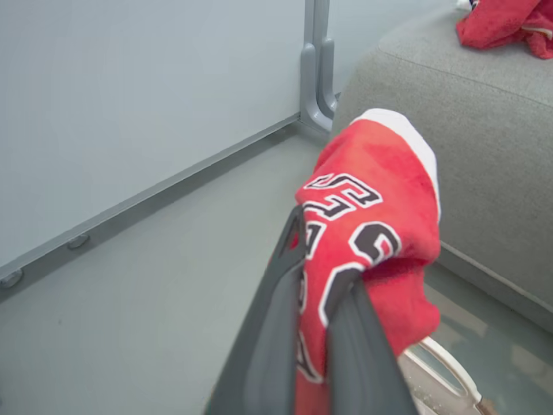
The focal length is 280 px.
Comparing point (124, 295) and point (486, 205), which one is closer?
point (486, 205)

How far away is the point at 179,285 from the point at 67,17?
0.396 meters

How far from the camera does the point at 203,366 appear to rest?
0.406 metres

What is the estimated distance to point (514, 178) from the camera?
273mm

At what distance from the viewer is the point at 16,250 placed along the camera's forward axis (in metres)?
0.435

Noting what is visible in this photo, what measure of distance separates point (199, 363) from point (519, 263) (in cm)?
44.8

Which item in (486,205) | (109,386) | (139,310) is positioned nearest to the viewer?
(486,205)

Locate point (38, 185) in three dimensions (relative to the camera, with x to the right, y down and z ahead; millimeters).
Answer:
(-331, -31, 409)

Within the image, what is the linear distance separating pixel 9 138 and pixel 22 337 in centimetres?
30.0

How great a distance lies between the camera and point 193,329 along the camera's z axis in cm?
44.1

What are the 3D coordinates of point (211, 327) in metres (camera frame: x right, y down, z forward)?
(-0.097, 0.183, 0.442)

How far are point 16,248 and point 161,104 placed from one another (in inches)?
11.96

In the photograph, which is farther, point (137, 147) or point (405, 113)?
point (137, 147)

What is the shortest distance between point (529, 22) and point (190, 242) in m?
0.583

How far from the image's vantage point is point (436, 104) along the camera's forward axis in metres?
0.304

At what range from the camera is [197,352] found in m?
0.419

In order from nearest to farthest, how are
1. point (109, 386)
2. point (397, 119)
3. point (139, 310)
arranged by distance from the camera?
point (397, 119), point (109, 386), point (139, 310)

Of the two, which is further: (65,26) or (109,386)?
(109,386)

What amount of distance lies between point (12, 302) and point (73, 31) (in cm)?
43.6

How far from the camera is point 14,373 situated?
1.342 ft

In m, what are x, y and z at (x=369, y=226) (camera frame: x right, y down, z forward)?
(0.025, 0.005, 0.073)

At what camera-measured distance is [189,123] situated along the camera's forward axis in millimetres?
518

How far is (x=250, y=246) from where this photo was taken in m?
0.538
